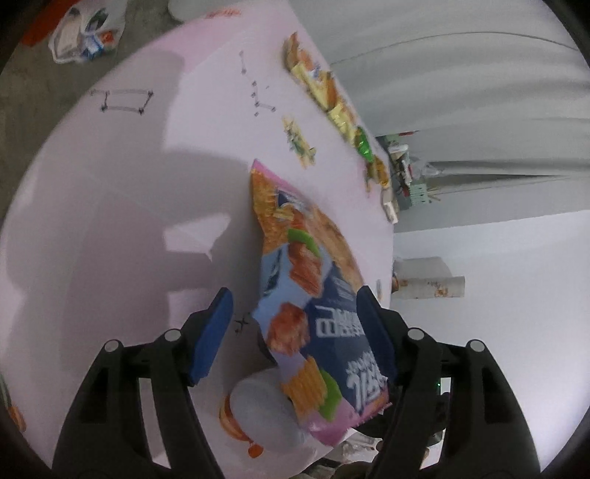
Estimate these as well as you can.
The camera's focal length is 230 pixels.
Q1. Could you estimate how far the snack bag at 306,294 is from the camera (centimetres)? Leave out the unit.
A1. 12.7

Q2. distance camera the spot at pixel 305,241
Give it in centimetres. Leave out the unit.
A2. 14.7

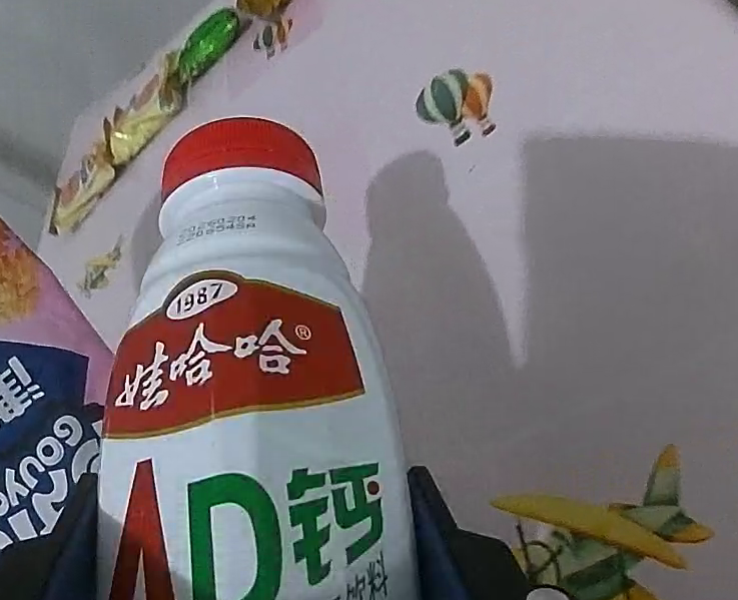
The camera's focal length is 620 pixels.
Q3. Could you estimate how far the white bottle at 247,526 is from the camera (centimetres)? Leave out the unit.
A3. 8.8

Q4. distance camera the spot at pixel 354,142
Give it in centimetres. Leave out the unit.
A4. 29.5

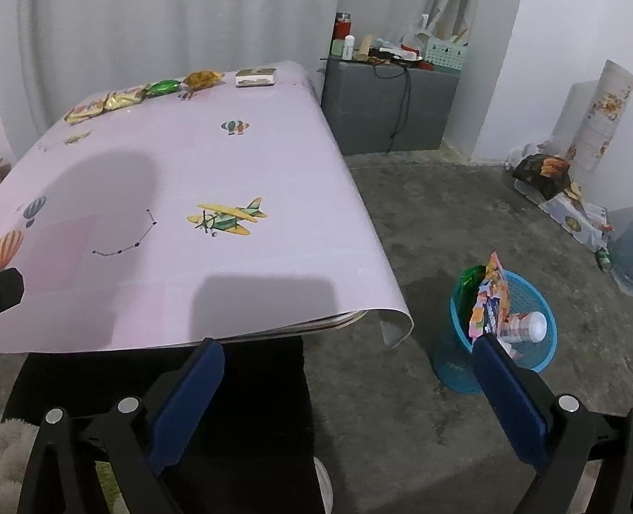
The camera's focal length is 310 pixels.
Q5. Could you estimate how far the spot at pixel 171,409 is from the camera (centimetres)? Leave out the unit.
A5. 7.0

Q6. distance camera the grey cabinet at 389,110
Give it in centimetres. Leave out the unit.
A6. 108.9

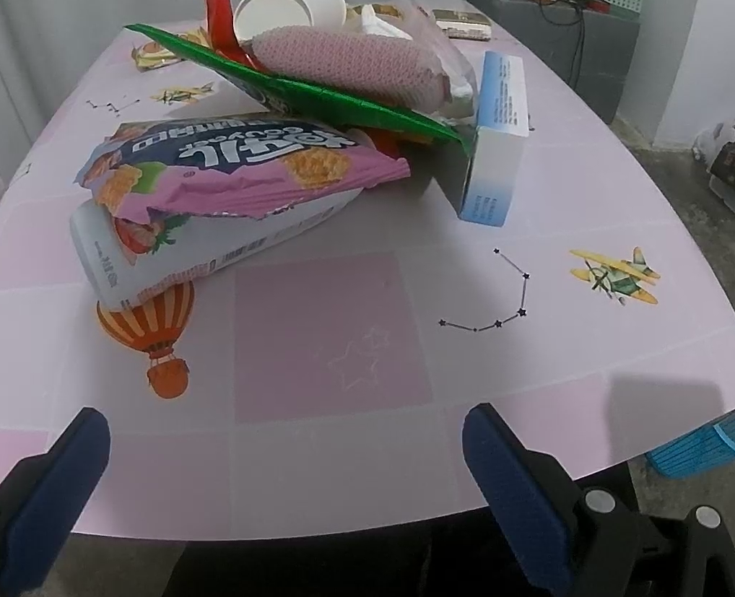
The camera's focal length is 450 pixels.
Q7. Could you estimate how far the table at 329,351 is from the camera (centimetres)? Leave out the unit.
A7. 21.0

Q8. distance camera the spot at pixel 219,193
Give it in centimetres. Leave out the unit.
A8. 14.7

